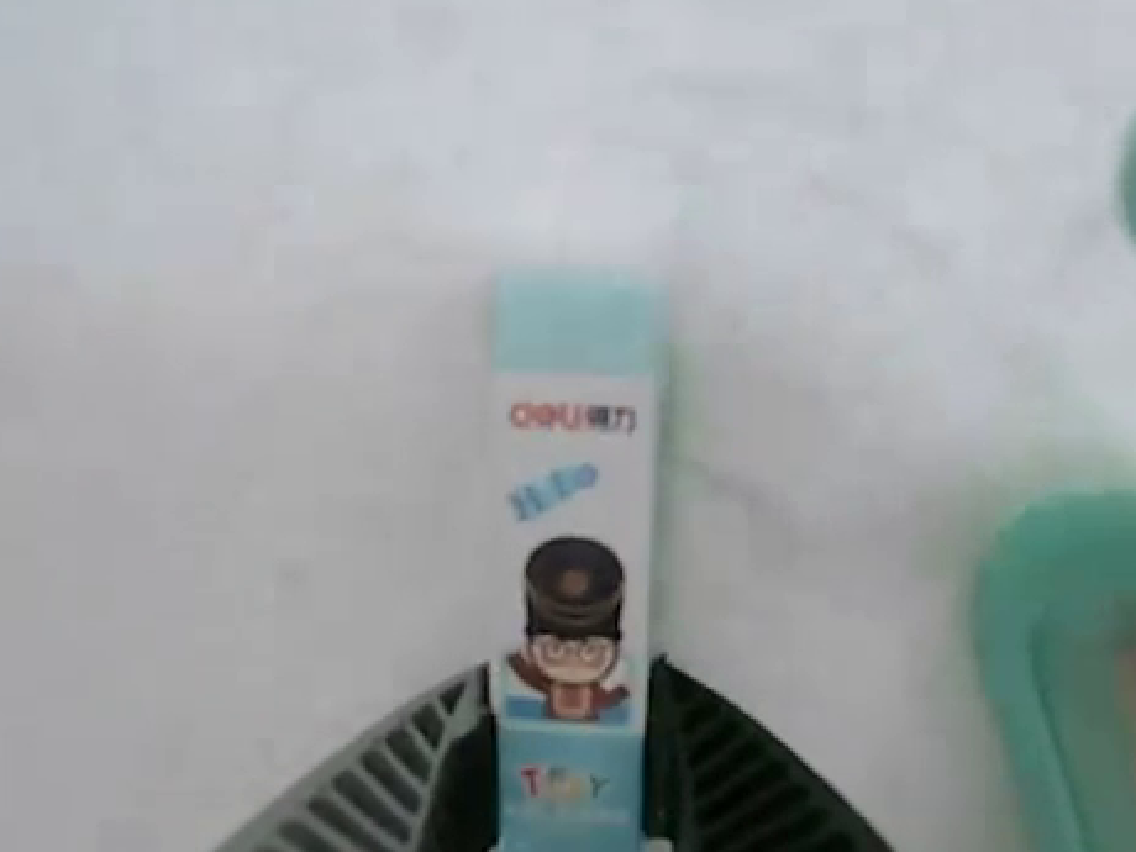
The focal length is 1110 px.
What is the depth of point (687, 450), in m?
0.15
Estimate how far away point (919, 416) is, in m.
0.14
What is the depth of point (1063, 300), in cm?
13.7
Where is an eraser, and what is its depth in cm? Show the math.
Location: (576, 334)
Endpoints: (494, 566), (649, 572)
Apparent size = √((649 - 494)² + (572 - 566)²) = 155 px
Actual size ≈ 1.7 cm
Distance = focal length · actual size / apparent size = 1110 · 1.7 / 155 = 12.2 cm
